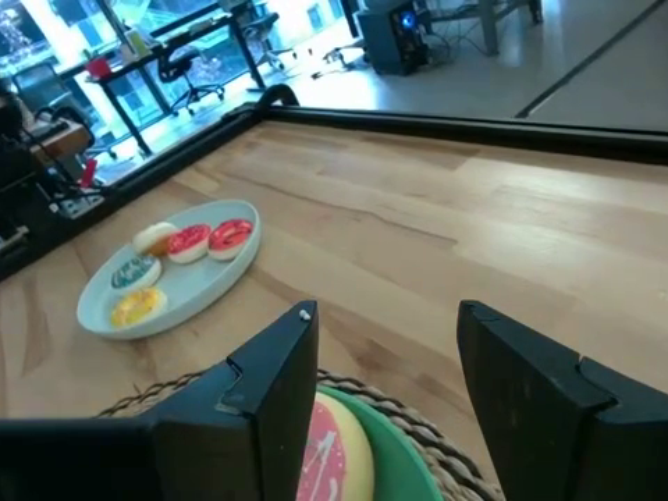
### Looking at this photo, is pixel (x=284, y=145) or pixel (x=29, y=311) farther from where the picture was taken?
The more distant is pixel (x=284, y=145).

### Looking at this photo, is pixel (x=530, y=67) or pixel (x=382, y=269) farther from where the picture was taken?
The more distant is pixel (x=530, y=67).

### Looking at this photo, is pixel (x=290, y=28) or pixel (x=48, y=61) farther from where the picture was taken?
The more distant is pixel (x=290, y=28).

